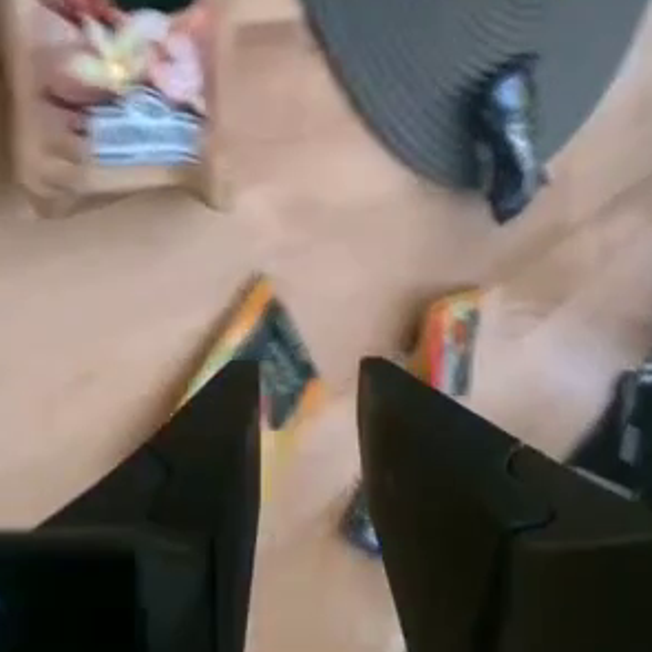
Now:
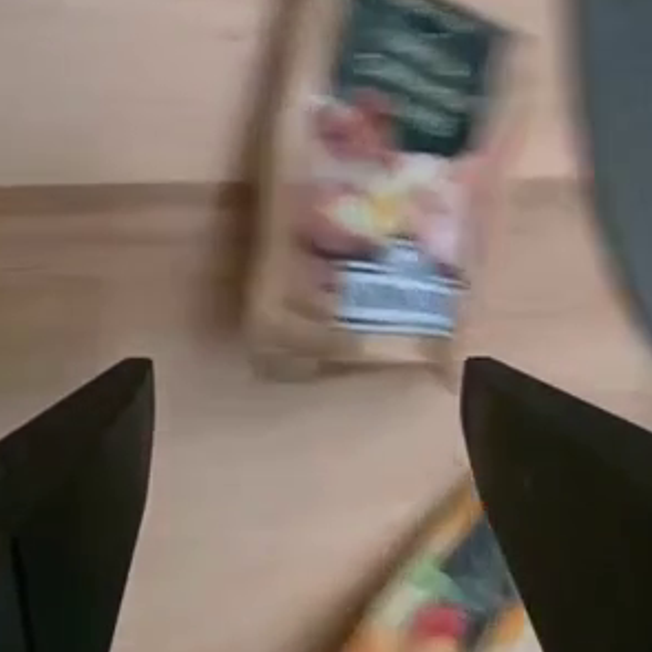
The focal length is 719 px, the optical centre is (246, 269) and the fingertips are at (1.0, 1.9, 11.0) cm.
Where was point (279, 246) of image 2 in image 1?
[30, 104]
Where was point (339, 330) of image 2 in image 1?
[99, 167]
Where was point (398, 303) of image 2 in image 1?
[148, 139]
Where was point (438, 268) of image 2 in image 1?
[179, 106]
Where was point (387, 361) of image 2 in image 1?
[150, 187]
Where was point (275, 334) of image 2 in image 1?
[43, 179]
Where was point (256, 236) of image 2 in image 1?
[11, 98]
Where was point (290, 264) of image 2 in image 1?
[42, 118]
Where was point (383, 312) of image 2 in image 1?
[136, 148]
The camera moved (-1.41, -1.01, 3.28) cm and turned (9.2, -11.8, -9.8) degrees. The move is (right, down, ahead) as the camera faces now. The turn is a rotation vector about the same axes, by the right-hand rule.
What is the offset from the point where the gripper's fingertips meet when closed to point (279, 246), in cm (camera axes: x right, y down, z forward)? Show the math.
Match in image 1: (30, 104)
Lens distortion: small
With the camera's turn undone = (30, 104) rotated by (-9.2, 11.8, 9.8) degrees = (207, 206)
Shift in x = 207 - 279 = -72 px
Pixels from centre = 207 - 246 = -39 px
Depth = (focal length · move right - pixels from centre · move ahead) / shift = (719 · (-1.41) - (-39) · 3.28) / (-72) = (-1013.79 - (-127.92)) / (-72) = -885.87 / (-72) = 12.3 cm
Right of the camera = (x - centre x) · depth / focal length = (279 - 246) · 12.3 / 719 = 0.6 cm
Down from the camera = (y - centre y) · depth / focal length = (246 - 269) · 12.3 / 719 = -0.4 cm
Offset = (right, down, depth) - fingertips = (0.6, -0.4, 12.3) - (1.0, 1.9, 11.0) = (-0.4, -2.3, 1.3) cm
Would closing now pinch that exact spot? no
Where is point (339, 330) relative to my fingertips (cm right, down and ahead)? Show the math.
Match in image 1: (99, 167)
Lens distortion: small
With the camera's turn undone = (99, 167) rotated by (-9.2, 11.8, 9.8) degrees = (259, 273)
Shift in x = 259 - 339 = -80 px
Pixels from centre = 259 - 246 = 13 px
Depth = (focal length · move right - pixels from centre · move ahead) / shift = (719 · (-1.41) - 13 · 3.28) / (-80) = (-1013.79 - 42.64) / (-80) = -1056.43 / (-80) = 13.2 cm
Right of the camera = (x - centre x) · depth / focal length = (339 - 246) · 13.2 / 719 = 1.7 cm
Down from the camera = (y - centre y) · depth / focal length = (330 - 269) · 13.2 / 719 = 1.1 cm
Offset = (right, down, depth) - fingertips = (1.7, 1.1, 13.2) - (1.0, 1.9, 11.0) = (0.7, -0.8, 2.2) cm
Would closing now pinch that exact spot? no
